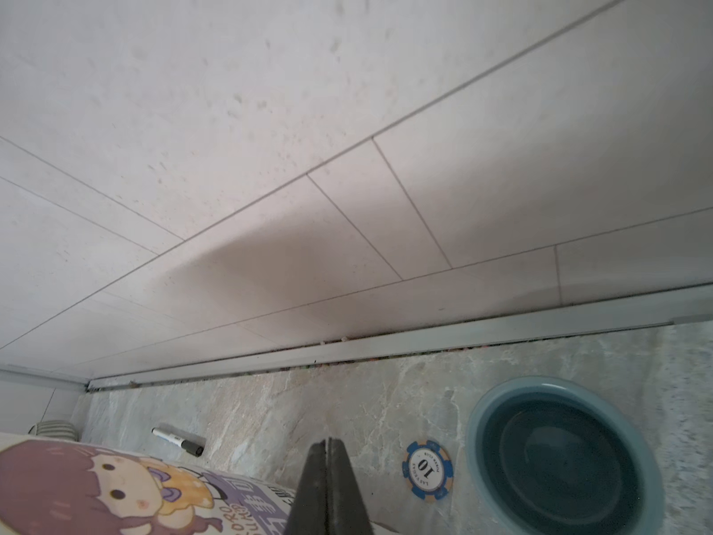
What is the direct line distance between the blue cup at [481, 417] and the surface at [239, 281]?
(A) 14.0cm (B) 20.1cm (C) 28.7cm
(B)
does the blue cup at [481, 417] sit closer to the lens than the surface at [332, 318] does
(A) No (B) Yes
(B)
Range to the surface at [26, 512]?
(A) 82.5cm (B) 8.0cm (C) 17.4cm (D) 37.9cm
(B)
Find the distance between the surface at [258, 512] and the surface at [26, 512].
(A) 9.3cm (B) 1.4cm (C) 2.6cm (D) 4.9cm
(A)
